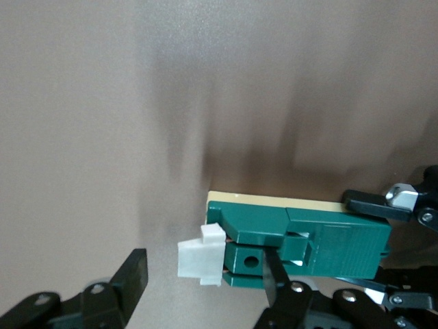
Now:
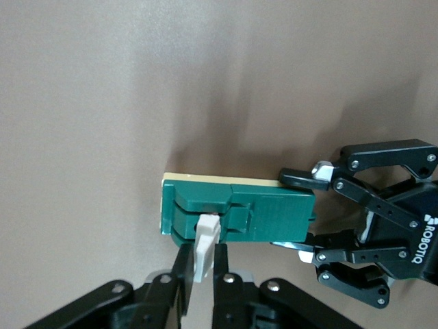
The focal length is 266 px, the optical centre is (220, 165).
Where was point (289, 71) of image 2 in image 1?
[361, 74]
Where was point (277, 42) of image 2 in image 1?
[348, 40]
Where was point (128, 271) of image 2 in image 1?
[167, 293]
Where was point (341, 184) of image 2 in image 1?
[429, 215]
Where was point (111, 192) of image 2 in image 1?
[152, 210]
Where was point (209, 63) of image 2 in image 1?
[264, 67]
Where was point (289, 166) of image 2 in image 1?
[355, 188]
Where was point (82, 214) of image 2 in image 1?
[121, 232]
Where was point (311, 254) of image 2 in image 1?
[382, 294]
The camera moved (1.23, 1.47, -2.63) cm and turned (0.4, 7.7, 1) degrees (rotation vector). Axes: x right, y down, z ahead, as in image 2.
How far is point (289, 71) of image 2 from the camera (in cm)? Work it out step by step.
Same point in image 1: (361, 74)
Lens distortion: small
With the camera's turn undone = (361, 74) rotated by (-0.4, -7.7, -1) degrees = (316, 79)
Shift in x = 316 - 289 = 27 px
Pixels from centre = 316 - 220 = 96 px
Depth = (focal length × move right - pixels from centre × move ahead) / shift = (266 × 1.23 - 96 × (-2.63)) / 27 = (327.18 - (-252.48)) / 27 = 579.66 / 27 = 21.5 cm
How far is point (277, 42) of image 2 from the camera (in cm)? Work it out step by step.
Same point in image 1: (348, 40)
Lens distortion: small
With the camera's turn undone = (348, 40) rotated by (-0.4, -7.7, -1) degrees = (304, 47)
Shift in x = 304 - 277 = 27 px
Pixels from centre = 304 - 220 = 84 px
Depth = (focal length × move right - pixels from centre × move ahead) / shift = (266 × 1.23 - 84 × (-2.63)) / 27 = (327.18 - (-220.92)) / 27 = 548.1 / 27 = 20.3 cm
